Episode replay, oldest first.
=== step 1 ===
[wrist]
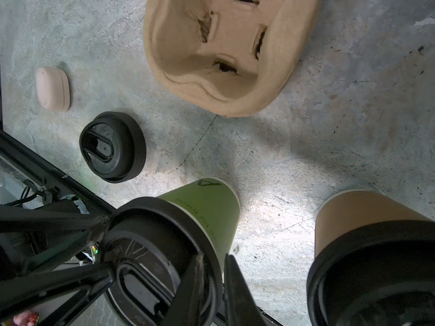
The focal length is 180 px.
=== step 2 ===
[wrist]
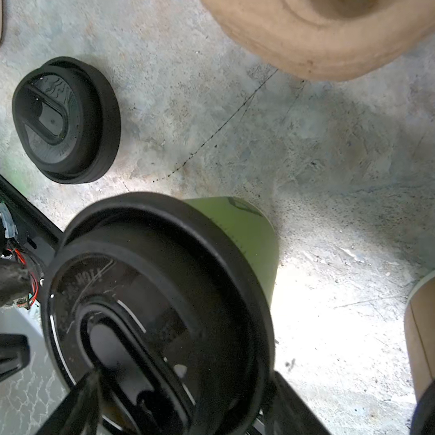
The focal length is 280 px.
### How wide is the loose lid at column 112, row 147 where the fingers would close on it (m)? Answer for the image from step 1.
0.086 meters.

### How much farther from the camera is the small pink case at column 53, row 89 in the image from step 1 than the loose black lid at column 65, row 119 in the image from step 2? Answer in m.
0.059 meters.

